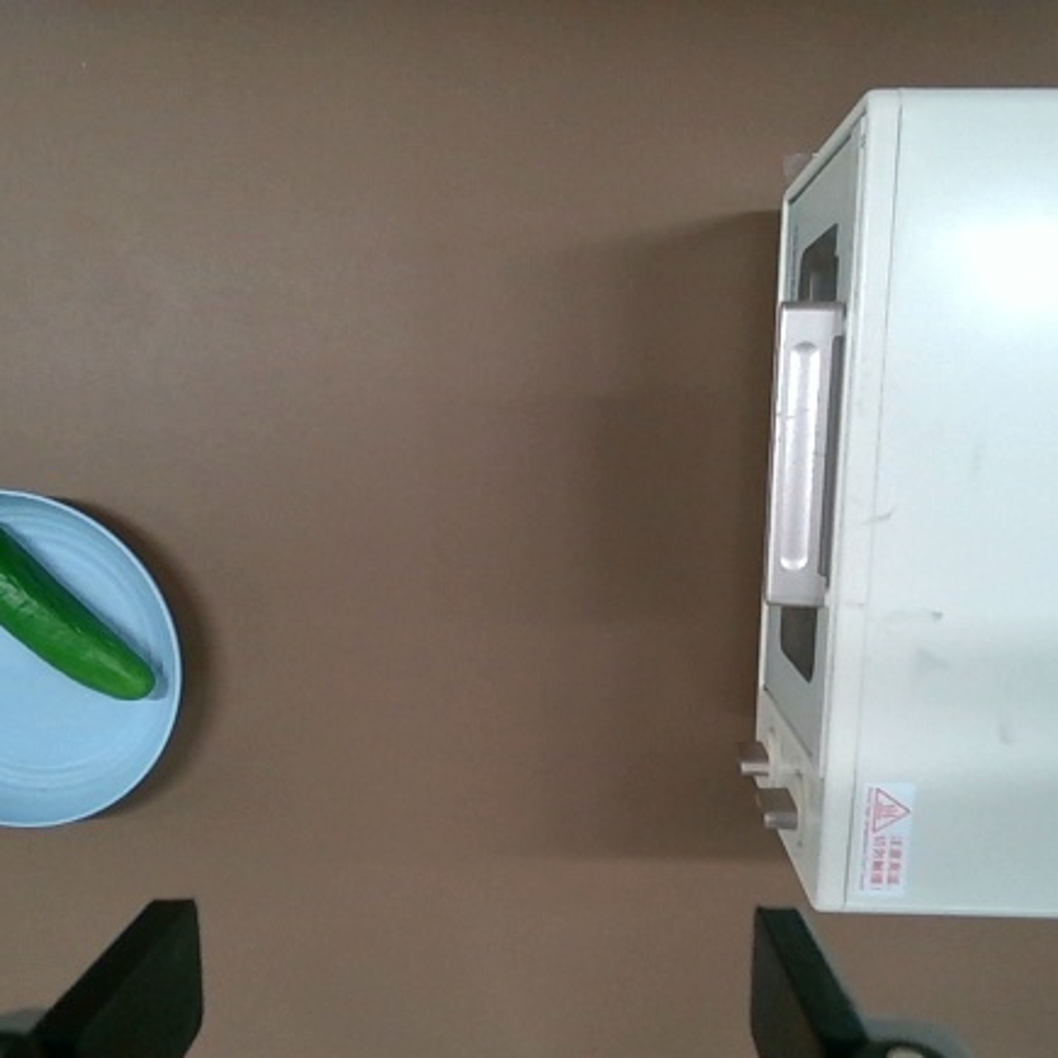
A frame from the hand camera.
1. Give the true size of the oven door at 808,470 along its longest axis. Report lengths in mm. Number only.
289
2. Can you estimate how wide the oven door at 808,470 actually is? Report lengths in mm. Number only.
28
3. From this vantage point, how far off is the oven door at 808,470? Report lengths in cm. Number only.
41.6
